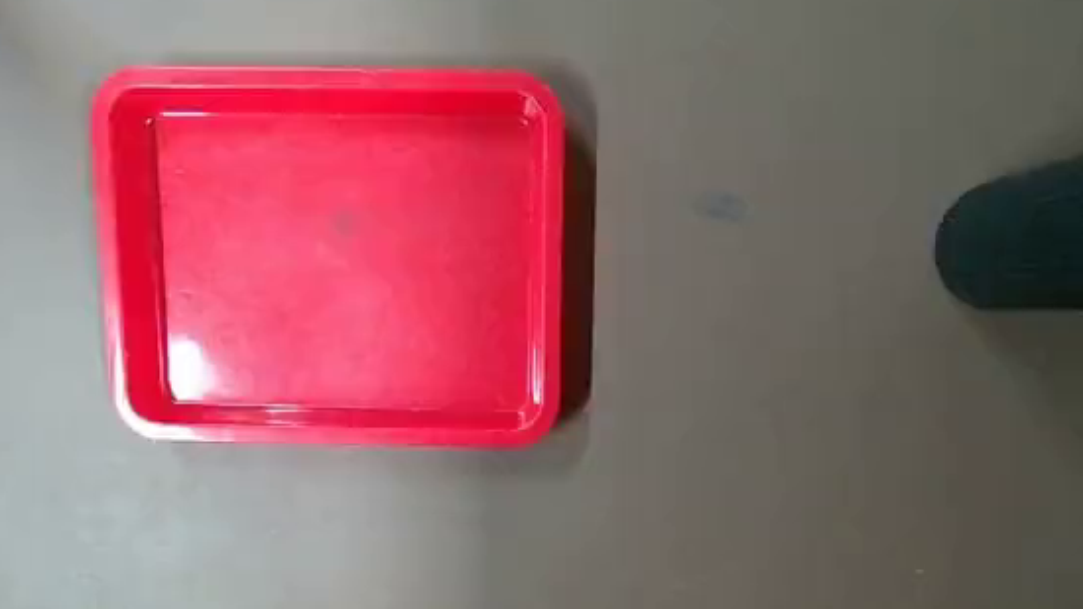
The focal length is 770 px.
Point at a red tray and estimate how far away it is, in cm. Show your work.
Pixel: (329, 243)
Endpoints: (101, 257), (560, 257)
Span in the image = 560 - 101 = 459 px
True span ~ 33.0 cm
Distance from the camera = focal length * true span / span in the image = 770 * 33.0 / 459 = 55.4 cm
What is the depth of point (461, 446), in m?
0.562
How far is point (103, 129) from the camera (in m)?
0.529
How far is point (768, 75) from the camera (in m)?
0.548
